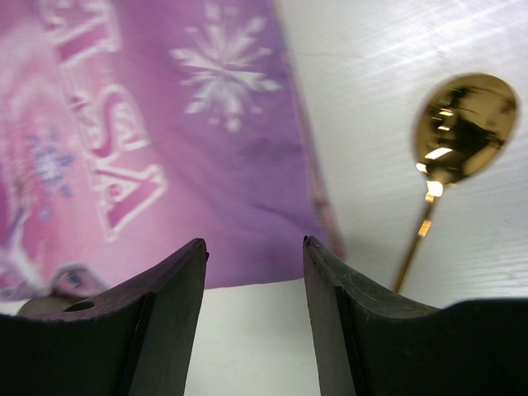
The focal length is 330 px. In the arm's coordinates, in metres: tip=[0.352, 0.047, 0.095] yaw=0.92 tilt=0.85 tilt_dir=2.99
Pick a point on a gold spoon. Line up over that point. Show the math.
Gold spoon: pixel (466, 121)
Spot straight below the gripper: (296, 221)
Error right in the image ≈ 0.083 m
Error up in the image ≈ 0.054 m
Image right, in the arm's axes = (cos(yaw), sin(yaw)) = (cos(0.92), sin(0.92)) = (0.606, 0.796)
Image up, in the arm's axes = (-sin(yaw), cos(yaw)) = (-0.796, 0.606)
Move = error right * image right + error up * image up = 0.083 * (0.606, 0.796) + 0.054 * (-0.796, 0.606) = (0.007, 0.099) m
New position = tip + move = (0.352, 0.047) + (0.007, 0.099) = (0.359, 0.146) m
Distance to move = sqrt(0.007^2 + 0.099^2) = 0.099 m
Already lined up (within 0.02 m)? 0.099 >= 0.02, so no
